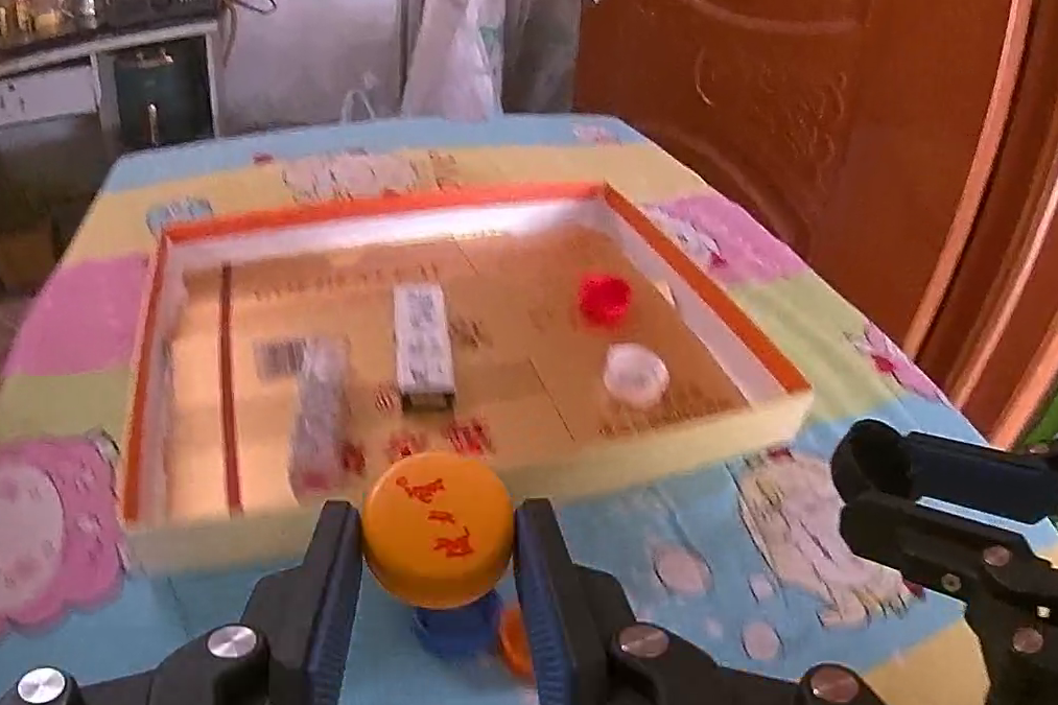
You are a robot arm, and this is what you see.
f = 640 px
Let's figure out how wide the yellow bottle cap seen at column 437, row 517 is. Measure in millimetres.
The span of the yellow bottle cap seen at column 437, row 517 from edge to edge is 27 mm.
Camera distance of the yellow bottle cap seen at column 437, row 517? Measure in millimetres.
The estimated depth of the yellow bottle cap seen at column 437, row 517 from the camera is 115 mm.
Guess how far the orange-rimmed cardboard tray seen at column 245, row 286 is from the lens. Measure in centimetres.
In this image, the depth of the orange-rimmed cardboard tray seen at column 245, row 286 is roughly 36.3 cm.
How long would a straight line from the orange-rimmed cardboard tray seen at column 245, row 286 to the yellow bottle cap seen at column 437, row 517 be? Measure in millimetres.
The orange-rimmed cardboard tray seen at column 245, row 286 and the yellow bottle cap seen at column 437, row 517 sit about 282 mm from each other.
